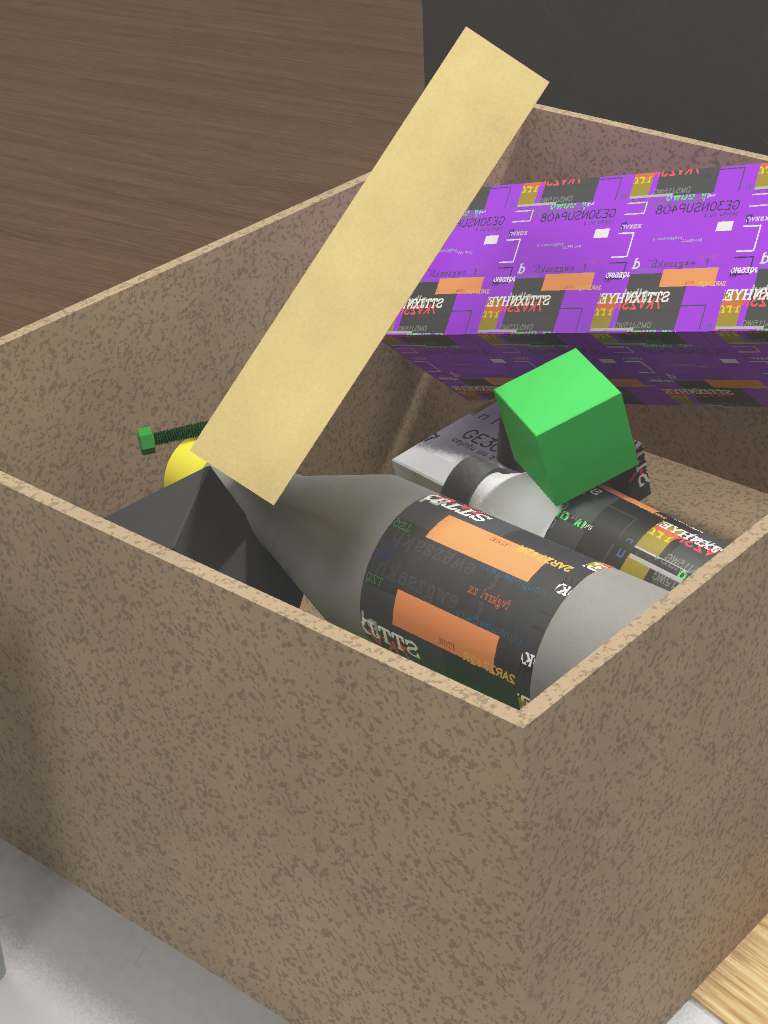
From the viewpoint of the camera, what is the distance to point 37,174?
11.148 ft

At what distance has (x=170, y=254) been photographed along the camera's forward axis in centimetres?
305.0

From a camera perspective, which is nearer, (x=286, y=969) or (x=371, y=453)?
(x=286, y=969)

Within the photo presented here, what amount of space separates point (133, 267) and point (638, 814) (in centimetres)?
255.1

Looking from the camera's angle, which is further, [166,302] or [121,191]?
[121,191]

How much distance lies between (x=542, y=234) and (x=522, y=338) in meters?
0.046

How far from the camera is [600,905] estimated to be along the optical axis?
0.552 metres

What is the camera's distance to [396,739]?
521mm

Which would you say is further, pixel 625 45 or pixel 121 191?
pixel 121 191

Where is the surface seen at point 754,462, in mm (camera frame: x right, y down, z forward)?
(180, -24, 903)

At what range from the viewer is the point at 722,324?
698 mm

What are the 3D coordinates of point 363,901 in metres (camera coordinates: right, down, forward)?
(-0.006, 0.118, 0.566)

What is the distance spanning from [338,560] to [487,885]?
0.563ft

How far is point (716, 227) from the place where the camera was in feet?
2.356

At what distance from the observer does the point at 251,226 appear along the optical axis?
0.786 m

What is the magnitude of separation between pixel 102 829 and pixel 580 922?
0.633 ft

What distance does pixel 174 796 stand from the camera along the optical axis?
24.19 inches
